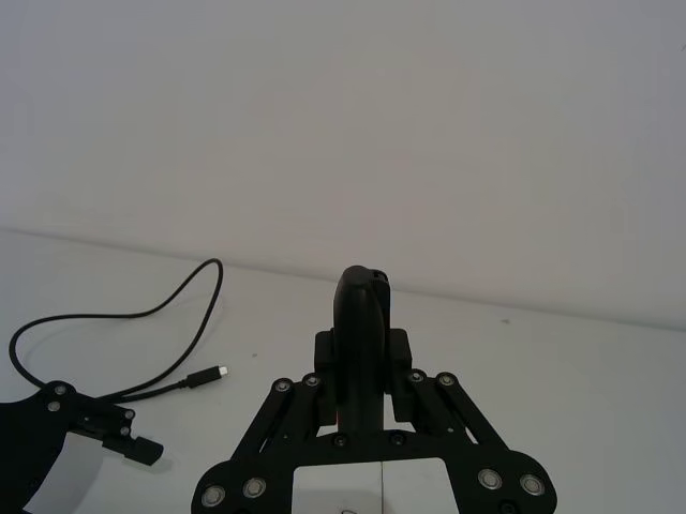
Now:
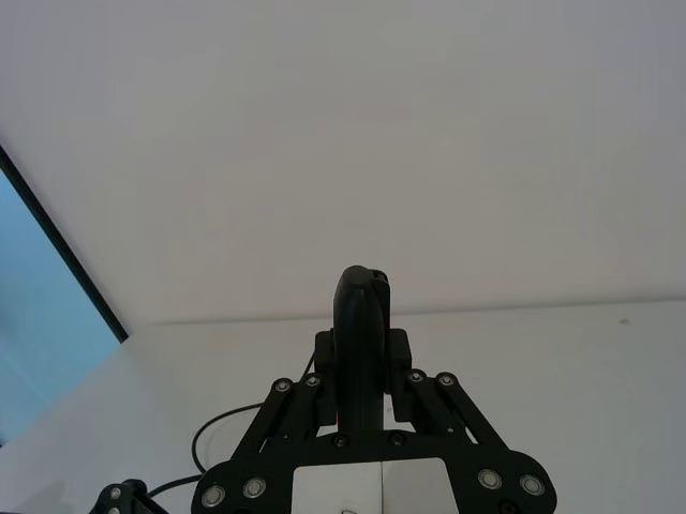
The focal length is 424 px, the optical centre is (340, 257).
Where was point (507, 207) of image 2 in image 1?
[429, 183]
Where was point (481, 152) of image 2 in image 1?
[420, 118]
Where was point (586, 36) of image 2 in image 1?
[543, 30]
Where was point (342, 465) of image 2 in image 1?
on the gripper
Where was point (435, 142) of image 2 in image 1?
[379, 94]
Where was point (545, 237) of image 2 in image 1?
[455, 224]
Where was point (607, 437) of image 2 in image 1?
hidden
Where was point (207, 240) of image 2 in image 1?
[104, 138]
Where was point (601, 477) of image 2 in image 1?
hidden
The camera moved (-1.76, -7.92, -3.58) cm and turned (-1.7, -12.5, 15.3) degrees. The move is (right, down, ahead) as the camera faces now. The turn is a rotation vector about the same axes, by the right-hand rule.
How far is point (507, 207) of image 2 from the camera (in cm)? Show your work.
Match in image 1: (429, 183)
Lens distortion: small
Corrected for the turn = (429, 183) rotated by (1.7, 12.5, -15.3) degrees = (505, 129)
Parallax in y = 129 − 207 = -78 px
Pixels from centre = 129 − 257 = -128 px
Depth = (focal length × move down − pixels from centre × move ahead) ÷ parallax = (424 × (-7.92) − (-128) × (-3.58)) ÷ (-78) = (-3358.08 − 458.24) ÷ (-78) = -3816.32 ÷ (-78) = 48.9 cm
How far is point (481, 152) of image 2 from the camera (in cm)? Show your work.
Match in image 1: (420, 118)
Lens distortion: small
Corrected for the turn = (420, 118) rotated by (1.7, 12.5, -15.3) degrees = (476, 65)
Parallax in y = 65 − 152 = -87 px
Pixels from centre = 65 − 257 = -192 px
Depth = (focal length × move down − pixels from centre × move ahead) ÷ parallax = (424 × (-7.92) − (-192) × (-3.58)) ÷ (-87) = (-3358.08 − 687.36) ÷ (-87) = -4045.44 ÷ (-87) = 46.5 cm
